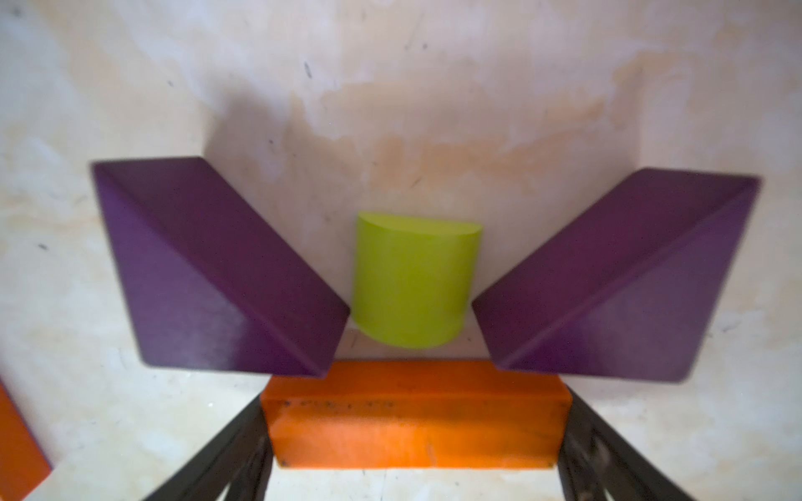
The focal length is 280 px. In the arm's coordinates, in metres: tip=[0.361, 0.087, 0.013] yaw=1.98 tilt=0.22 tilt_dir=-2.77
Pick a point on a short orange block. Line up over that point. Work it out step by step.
Short orange block: at (412, 416)
Where the gripper would land: (403, 408)
Error right in the picture ≈ 0.002 m
Error up in the picture ≈ 0.010 m (as if seen from straight overhead; perspective puts the point's pixel below the landing spot)
Picture right, in the arm's axes = (cos(yaw), sin(yaw)) = (cos(1.98), sin(1.98)) = (-0.398, 0.917)
Picture up, in the arm's axes = (-sin(yaw), cos(yaw)) = (-0.917, -0.398)
Move = error right * picture right + error up * picture up = 0.002 * (-0.398, 0.917) + 0.010 * (-0.917, -0.398) = (-0.010, -0.002) m
New position = tip + move = (0.361, 0.087) + (-0.010, -0.002) = (0.351, 0.085) m
Distance to move = sqrt((-0.010)^2 + (-0.002)^2) = 0.010 m
Lined up already (within 0.02 m)? 0.010 < 0.02, so yes
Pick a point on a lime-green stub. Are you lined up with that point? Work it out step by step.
Lime-green stub: at (412, 282)
Where the gripper would land: (403, 408)
Error right in the picture ≈ 0.001 m
Error up in the picture ≈ 0.048 m
Picture right, in the arm's axes = (cos(yaw), sin(yaw)) = (cos(1.98), sin(1.98)) = (-0.398, 0.917)
Picture up, in the arm's axes = (-sin(yaw), cos(yaw)) = (-0.917, -0.398)
Move = error right * picture right + error up * picture up = 0.001 * (-0.398, 0.917) + 0.048 * (-0.917, -0.398) = (-0.044, -0.018) m
New position = tip + move = (0.361, 0.087) + (-0.044, -0.018) = (0.317, 0.069) m
Distance to move = sqrt((-0.044)^2 + (-0.018)^2) = 0.048 m
Lined up (within 0.02 m)? 0.048 >= 0.02, so no
